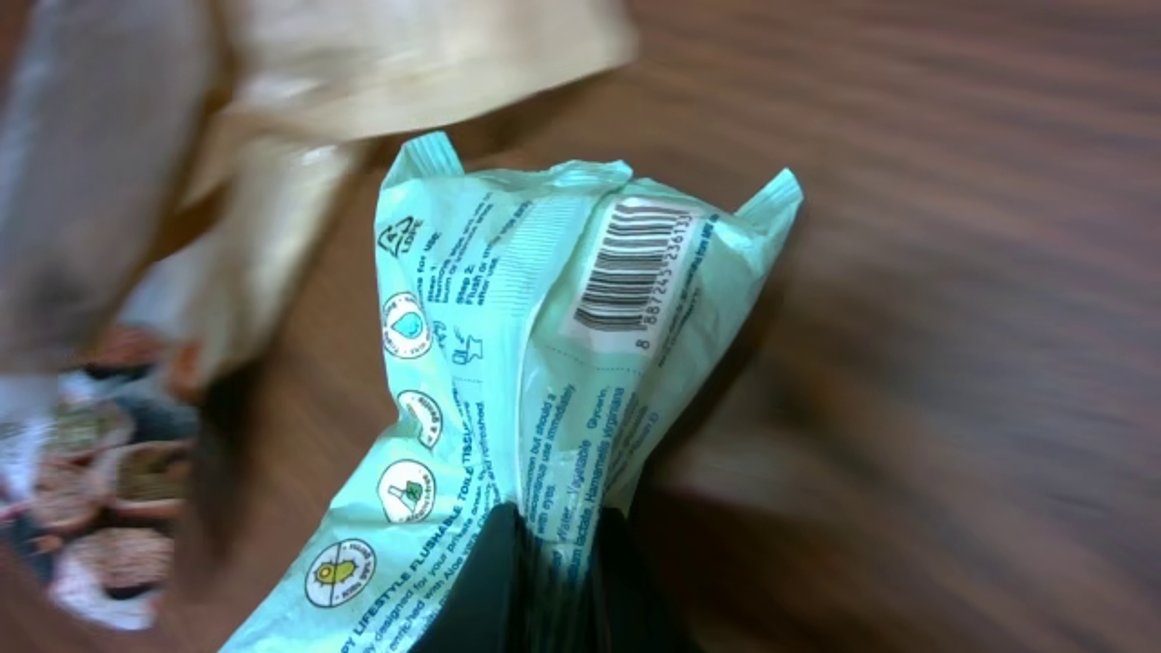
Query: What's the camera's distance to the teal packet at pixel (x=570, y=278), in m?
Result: Roughly 0.09 m
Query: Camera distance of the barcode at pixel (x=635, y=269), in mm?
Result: Roughly 90 mm
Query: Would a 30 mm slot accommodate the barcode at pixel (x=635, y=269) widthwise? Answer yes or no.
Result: Yes
